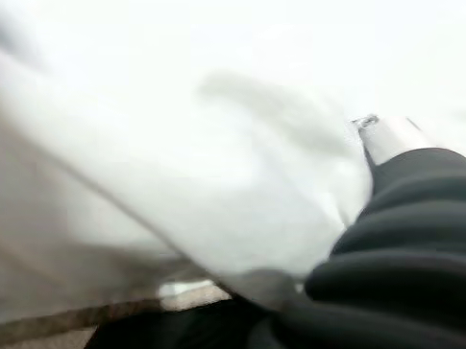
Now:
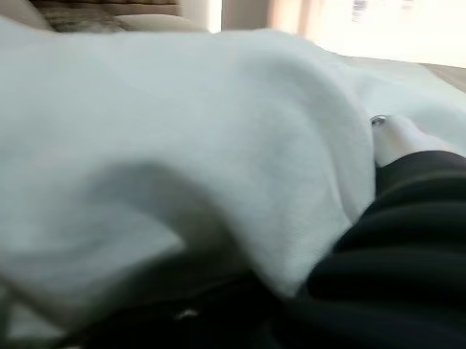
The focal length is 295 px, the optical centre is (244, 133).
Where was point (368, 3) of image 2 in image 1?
out of view
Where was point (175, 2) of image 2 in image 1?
out of view
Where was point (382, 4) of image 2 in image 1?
out of view
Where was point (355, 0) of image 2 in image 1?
out of view
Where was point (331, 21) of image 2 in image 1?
out of view
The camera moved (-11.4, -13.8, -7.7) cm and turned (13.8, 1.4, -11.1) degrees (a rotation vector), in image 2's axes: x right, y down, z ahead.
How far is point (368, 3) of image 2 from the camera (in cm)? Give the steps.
Match in image 1: out of view, so can't triangulate
Depth by eye ≈ 237.6 cm
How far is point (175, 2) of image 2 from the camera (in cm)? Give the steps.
Match in image 1: out of view, so can't triangulate
Depth by eye ≈ 187.8 cm
